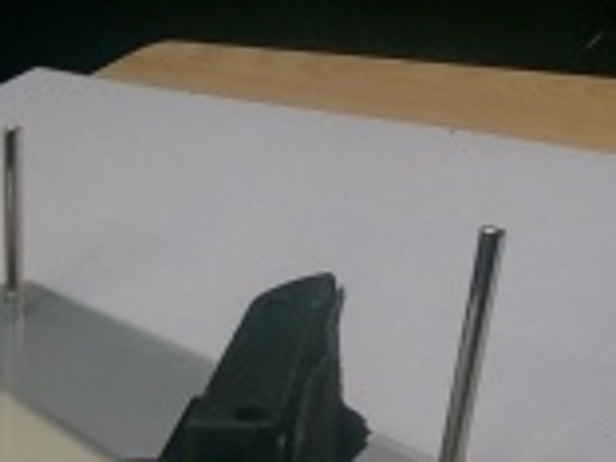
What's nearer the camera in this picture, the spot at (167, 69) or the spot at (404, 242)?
spot at (404, 242)
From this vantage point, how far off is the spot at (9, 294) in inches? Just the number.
14.4
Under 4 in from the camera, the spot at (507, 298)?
no
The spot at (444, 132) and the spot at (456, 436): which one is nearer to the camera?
spot at (456, 436)
